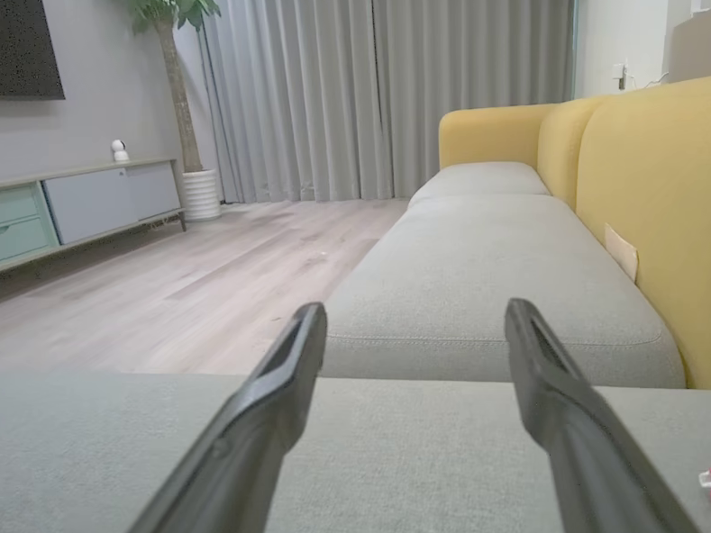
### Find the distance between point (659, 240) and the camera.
0.68m.

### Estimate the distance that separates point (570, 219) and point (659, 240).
0.48m.

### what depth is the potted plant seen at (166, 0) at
3.13m.

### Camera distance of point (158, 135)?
3.49m.

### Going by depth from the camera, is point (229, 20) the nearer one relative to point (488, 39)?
No.

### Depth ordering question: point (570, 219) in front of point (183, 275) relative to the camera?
Yes.

